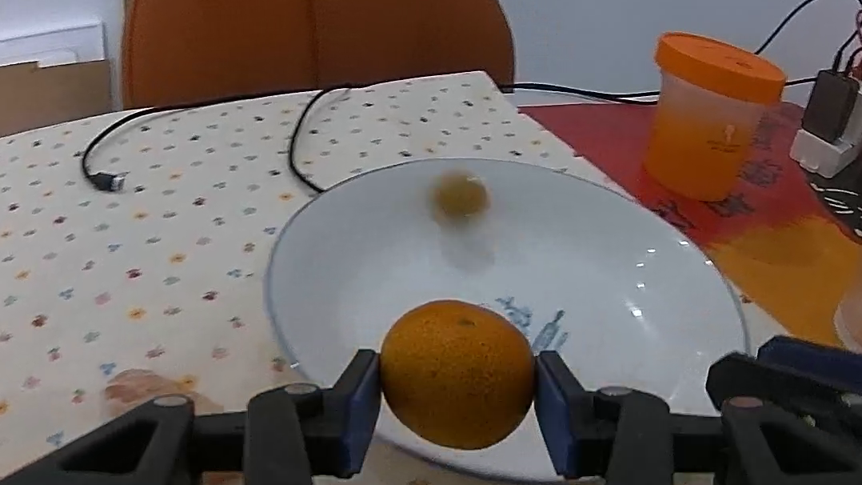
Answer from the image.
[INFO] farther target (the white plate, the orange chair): The orange chair
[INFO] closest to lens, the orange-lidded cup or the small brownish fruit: The small brownish fruit
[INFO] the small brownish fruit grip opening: 3.1 centimetres
